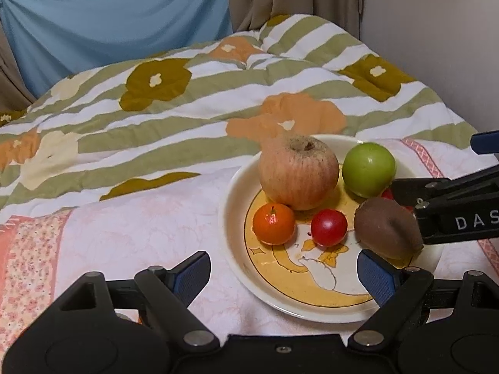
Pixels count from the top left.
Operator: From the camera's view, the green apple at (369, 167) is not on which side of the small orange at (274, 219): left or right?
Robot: left
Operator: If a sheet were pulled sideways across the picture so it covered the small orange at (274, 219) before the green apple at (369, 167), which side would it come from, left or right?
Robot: left
